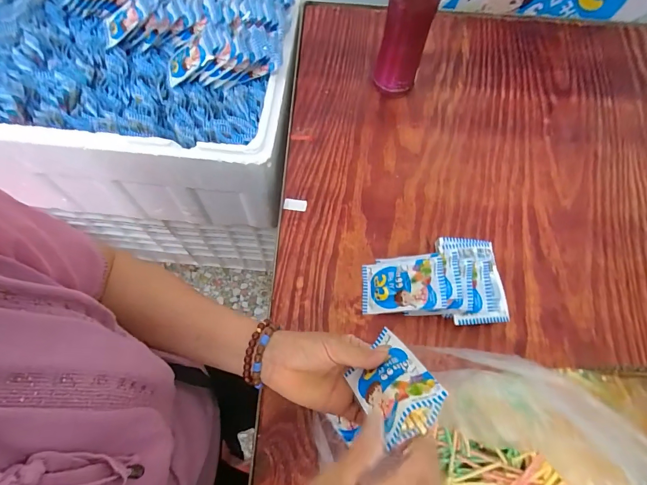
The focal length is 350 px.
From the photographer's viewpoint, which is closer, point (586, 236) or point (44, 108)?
point (586, 236)

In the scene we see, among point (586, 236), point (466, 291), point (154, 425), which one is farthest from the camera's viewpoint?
point (586, 236)

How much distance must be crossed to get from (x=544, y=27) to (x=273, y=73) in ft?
1.79

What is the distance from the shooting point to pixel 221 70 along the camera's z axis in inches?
22.32

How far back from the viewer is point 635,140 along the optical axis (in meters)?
0.56

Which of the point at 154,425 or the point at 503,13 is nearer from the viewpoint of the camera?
the point at 154,425

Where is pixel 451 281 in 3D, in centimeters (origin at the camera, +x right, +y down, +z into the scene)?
(15.3, 4.6, 42.0)

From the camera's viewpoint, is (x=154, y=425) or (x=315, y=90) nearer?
(x=154, y=425)

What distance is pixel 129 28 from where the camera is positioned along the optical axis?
0.60m

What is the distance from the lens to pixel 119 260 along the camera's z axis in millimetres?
376

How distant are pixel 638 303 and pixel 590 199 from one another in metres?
0.15

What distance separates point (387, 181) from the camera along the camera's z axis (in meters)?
0.53

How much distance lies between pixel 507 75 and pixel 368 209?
14.84 inches

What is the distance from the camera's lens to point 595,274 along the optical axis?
0.47 m

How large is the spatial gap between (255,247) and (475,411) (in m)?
0.70

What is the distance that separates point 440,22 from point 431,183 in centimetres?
34.5

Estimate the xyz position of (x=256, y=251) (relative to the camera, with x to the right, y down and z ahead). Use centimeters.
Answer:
(-18.7, 2.4, 97.1)

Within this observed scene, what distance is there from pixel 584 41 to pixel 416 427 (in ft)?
2.56

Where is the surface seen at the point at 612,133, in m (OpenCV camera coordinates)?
(0.471, -0.177, 0.570)

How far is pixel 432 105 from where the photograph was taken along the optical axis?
581mm

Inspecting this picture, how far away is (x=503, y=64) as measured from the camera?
630 millimetres

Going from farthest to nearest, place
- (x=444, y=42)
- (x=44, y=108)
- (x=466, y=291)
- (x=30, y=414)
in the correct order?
(x=444, y=42), (x=44, y=108), (x=466, y=291), (x=30, y=414)

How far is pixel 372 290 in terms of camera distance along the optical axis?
45.1 centimetres
